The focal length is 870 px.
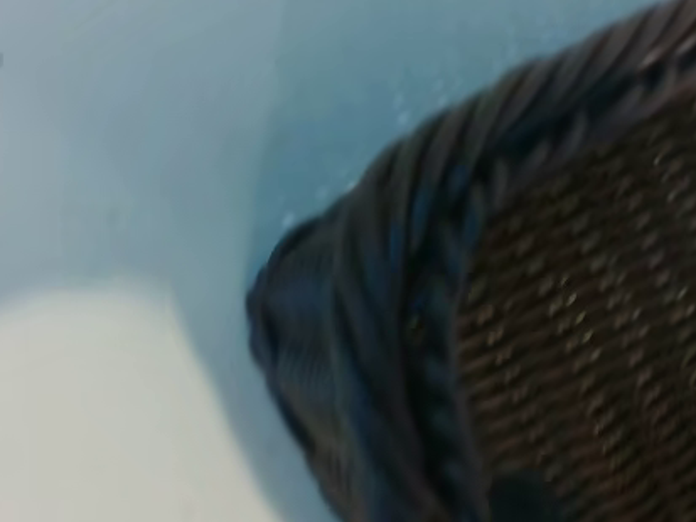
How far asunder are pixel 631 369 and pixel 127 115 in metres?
0.145

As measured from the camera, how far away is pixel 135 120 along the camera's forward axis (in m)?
0.186

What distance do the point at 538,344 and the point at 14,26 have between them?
142mm

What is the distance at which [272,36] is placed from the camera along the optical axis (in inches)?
7.87

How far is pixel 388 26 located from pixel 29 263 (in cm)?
10.1

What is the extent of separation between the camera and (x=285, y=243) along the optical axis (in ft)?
0.660

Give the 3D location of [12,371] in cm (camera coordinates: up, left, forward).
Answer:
(-2.2, 6.6, 17.8)

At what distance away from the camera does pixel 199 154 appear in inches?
7.60

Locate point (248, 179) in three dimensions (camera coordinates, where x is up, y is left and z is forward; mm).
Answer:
(19, 22, 199)

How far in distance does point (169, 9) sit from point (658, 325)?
151 millimetres

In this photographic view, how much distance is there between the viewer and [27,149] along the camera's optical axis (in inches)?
6.93

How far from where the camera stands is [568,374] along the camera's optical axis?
22.7 cm

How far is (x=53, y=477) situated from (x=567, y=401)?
0.411 feet

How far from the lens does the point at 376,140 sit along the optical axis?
0.213 meters

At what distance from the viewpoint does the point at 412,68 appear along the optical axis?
218mm

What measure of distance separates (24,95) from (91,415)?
0.219ft

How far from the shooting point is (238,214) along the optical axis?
0.650 ft

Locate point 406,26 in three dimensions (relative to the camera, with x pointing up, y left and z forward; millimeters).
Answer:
(59, -15, 217)
